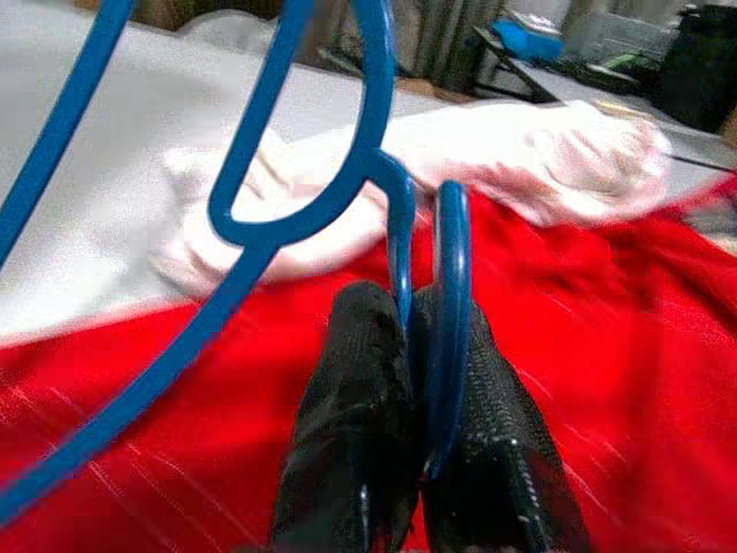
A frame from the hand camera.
The distance from the camera to point <684, 217> comes out to 32.8 cm.
The distance from the camera to point <251, 346> is 17.9 cm.
Along the camera's viewing axis, point <419, 491> is 6.4 cm out.
